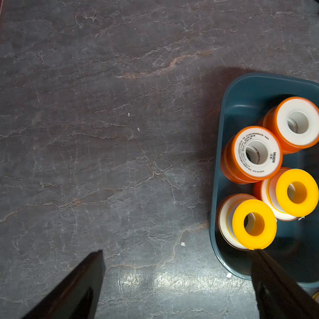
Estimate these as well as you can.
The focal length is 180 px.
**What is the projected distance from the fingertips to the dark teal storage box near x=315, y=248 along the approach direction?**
103 mm

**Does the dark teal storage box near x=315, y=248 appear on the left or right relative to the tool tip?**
right

